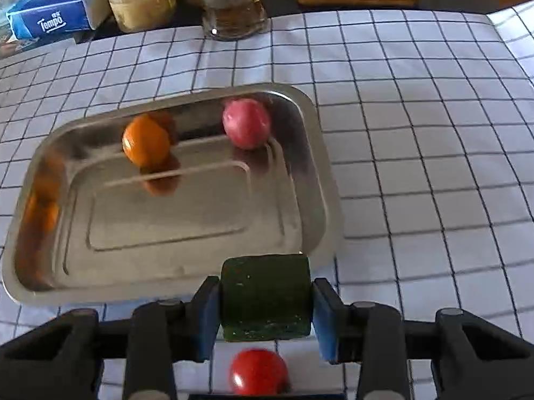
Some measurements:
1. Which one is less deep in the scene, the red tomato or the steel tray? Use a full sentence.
Comparing the red tomato with the steel tray, the nearer to the camera is the red tomato.
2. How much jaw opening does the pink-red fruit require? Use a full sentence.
The width of the pink-red fruit is 1.5 in.
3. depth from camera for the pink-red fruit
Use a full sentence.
In this image, the depth of the pink-red fruit is roughly 12.4 in.
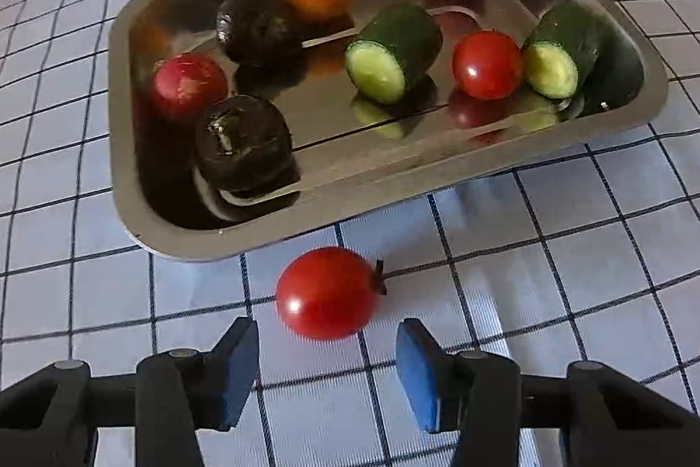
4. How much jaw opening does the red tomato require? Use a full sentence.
The width of the red tomato is 1.4 in.
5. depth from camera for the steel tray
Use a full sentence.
In this image, the depth of the steel tray is roughly 7.3 in.
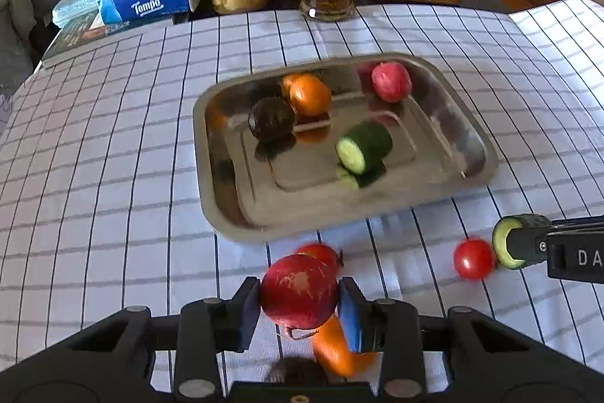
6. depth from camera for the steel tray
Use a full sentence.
In this image, the depth of the steel tray is roughly 11.0 in.
